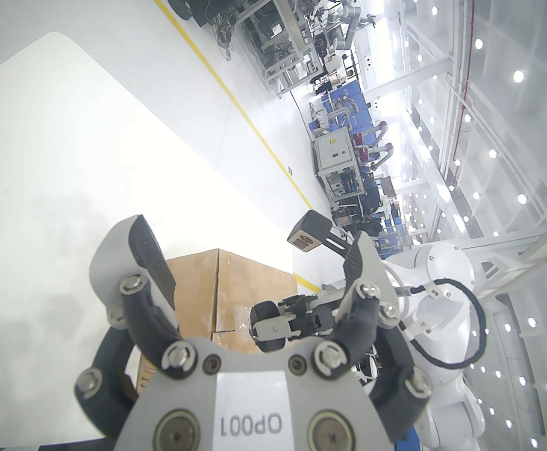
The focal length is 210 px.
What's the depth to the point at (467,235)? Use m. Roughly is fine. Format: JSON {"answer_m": 5.8}
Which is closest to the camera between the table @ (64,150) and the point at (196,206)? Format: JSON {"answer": "table @ (64,150)"}
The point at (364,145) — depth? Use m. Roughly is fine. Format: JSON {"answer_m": 4.8}
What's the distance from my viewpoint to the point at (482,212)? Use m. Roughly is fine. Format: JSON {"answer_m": 5.2}
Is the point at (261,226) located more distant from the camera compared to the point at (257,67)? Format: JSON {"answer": false}
